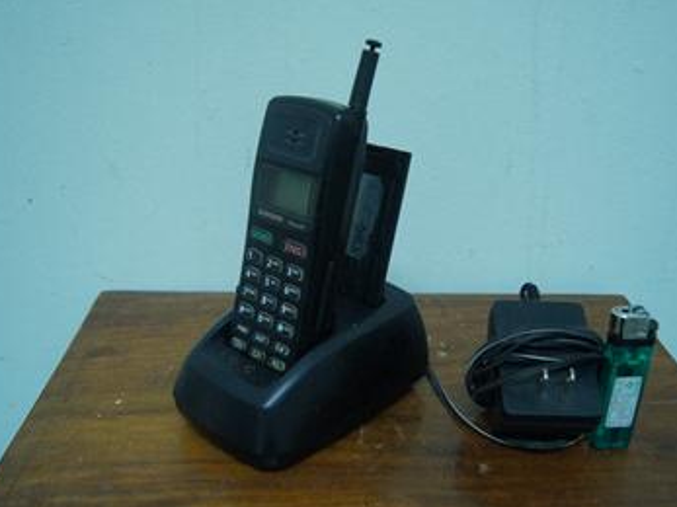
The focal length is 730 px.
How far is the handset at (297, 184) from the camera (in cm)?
37.5
